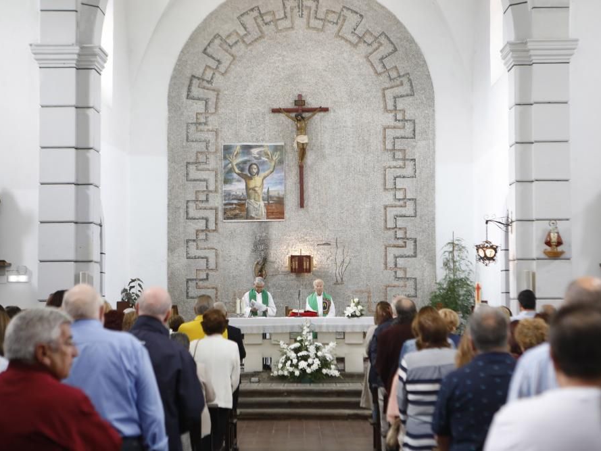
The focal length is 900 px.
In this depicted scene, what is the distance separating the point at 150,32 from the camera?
58.5ft

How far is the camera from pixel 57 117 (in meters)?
11.2

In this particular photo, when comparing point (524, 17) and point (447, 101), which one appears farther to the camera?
point (447, 101)

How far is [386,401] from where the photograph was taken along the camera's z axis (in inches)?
297

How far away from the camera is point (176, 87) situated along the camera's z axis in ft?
58.9

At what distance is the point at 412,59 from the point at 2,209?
8.96m

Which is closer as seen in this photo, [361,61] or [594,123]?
[594,123]

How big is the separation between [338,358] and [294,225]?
3785 mm

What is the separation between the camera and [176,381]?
4956mm

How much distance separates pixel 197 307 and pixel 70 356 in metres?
4.62

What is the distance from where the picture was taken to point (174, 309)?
14.5m

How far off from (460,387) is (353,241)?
13540 mm

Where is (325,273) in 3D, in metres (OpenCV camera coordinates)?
(0.49, 0.94, 17.65)

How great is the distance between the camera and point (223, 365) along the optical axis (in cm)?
703

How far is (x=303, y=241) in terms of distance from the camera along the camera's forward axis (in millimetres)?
17751

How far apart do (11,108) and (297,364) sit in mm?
5305

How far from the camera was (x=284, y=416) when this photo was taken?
11.9m

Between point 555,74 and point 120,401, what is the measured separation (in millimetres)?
8355

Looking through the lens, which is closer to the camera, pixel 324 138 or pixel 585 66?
pixel 585 66

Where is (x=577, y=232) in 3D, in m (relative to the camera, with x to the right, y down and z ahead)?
(3.69, 0.10, 12.08)

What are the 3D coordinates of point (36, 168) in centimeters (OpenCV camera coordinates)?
(-366, -79, 1249)
